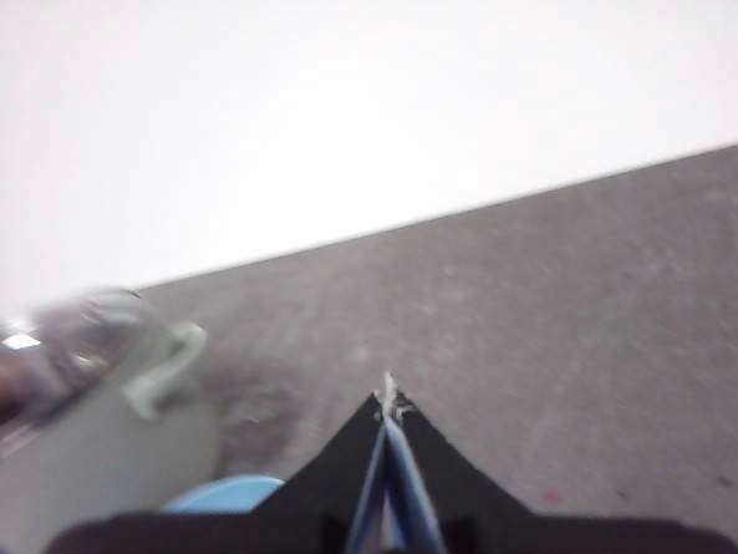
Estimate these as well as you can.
Determine the left-right offset of the steamer at (80, 435) from the fingertips. Tell me briefly. Answer: Should be 16.5 centimeters to the left.
How far from the camera would you say the steamer at (80, 435) is? Tell me briefly. Answer: About 30.4 centimeters.
lateral/vertical alignment correction for the plate at (222, 494)
Tell me briefly. Answer: Roughly 9.7 centimeters to the left and 15.5 centimeters down.
Would the plate at (222, 494) remain out ahead of the end effector after it moves 20 centimeters forward? Answer: no
As viewed from the wrist camera, by how much is the steamer at (80, 435) above or below the gripper's line? Tell me briefly. Answer: I'd say 10.7 centimeters down.
